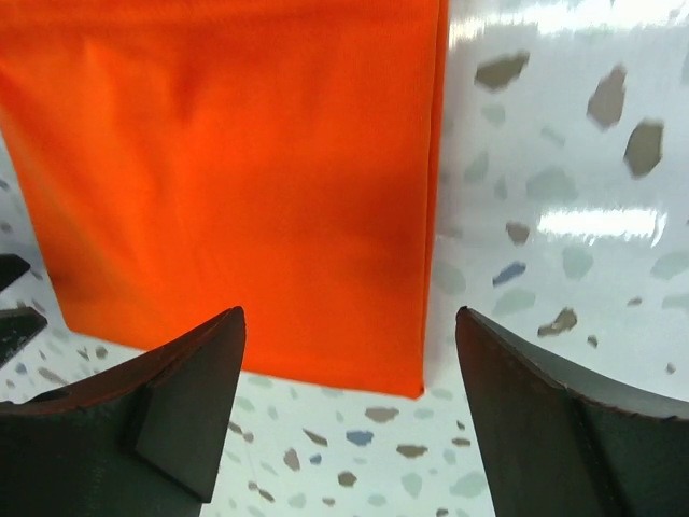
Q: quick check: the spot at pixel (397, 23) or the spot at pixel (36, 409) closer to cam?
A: The spot at pixel (36, 409) is the nearer one.
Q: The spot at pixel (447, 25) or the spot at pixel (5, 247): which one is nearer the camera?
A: The spot at pixel (447, 25) is closer to the camera.
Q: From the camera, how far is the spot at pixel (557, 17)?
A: Depth: 147 mm.
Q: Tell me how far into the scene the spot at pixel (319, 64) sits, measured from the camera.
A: Maybe 164 mm.
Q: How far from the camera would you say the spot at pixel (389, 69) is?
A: Roughly 159 mm.
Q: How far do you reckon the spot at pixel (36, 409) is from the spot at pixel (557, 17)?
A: Around 181 mm.
